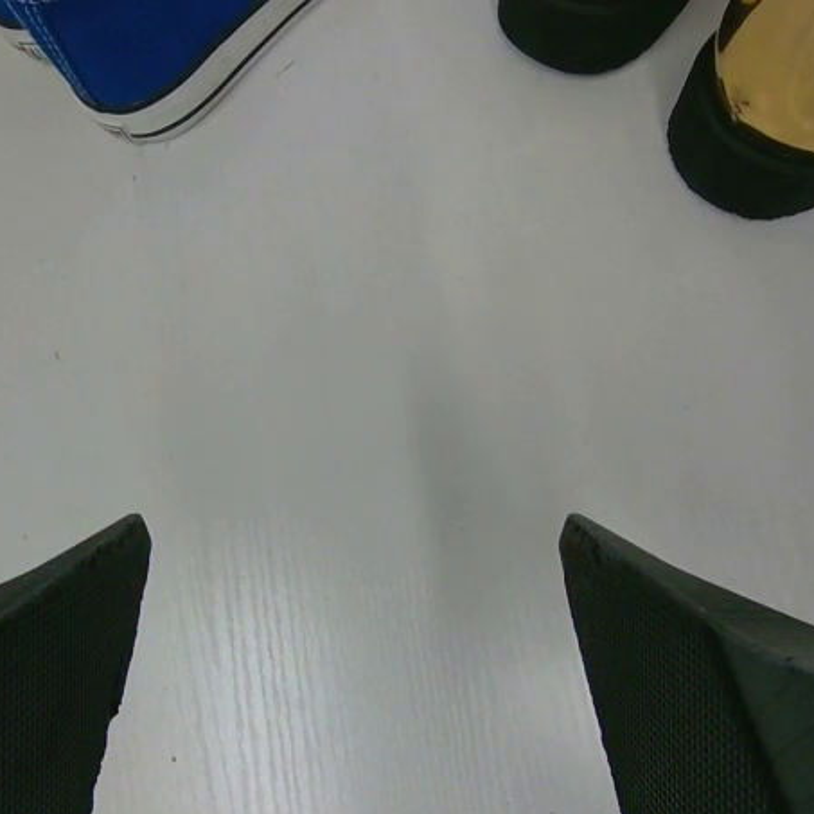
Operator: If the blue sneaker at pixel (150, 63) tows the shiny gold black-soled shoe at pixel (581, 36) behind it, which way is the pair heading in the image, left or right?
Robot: left
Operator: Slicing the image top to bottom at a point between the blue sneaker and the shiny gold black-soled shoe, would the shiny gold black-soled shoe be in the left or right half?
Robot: right
